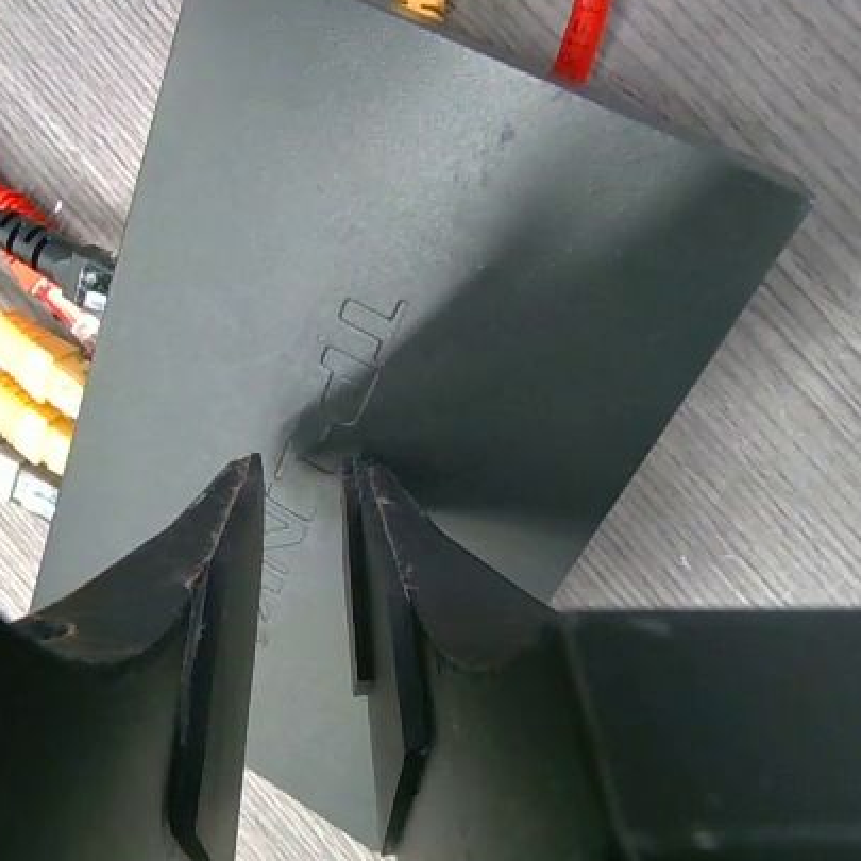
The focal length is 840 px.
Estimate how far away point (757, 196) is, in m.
0.11
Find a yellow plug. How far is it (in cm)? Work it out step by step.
Position in the image: (49, 364)
Opposite edges: (22, 387), (54, 333)
Span in the image = √((54 − 22)² + (387 − 333)²) = 63 px
Actual span ≈ 1.5 cm
Depth = focal length × actual span ÷ span in the image = 840 × 1.5 ÷ 63 = 20.0 cm
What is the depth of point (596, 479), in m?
0.14
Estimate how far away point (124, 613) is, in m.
0.08
